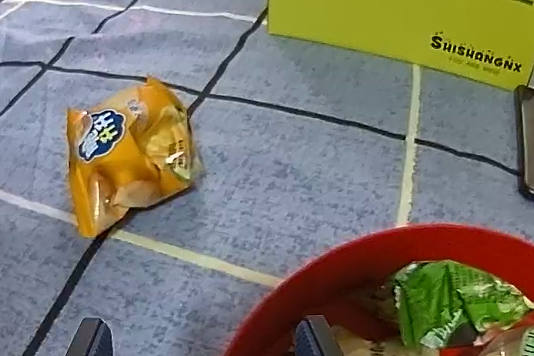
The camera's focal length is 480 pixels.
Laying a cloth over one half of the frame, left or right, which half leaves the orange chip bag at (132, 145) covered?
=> left
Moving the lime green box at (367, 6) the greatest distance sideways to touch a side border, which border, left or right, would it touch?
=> left
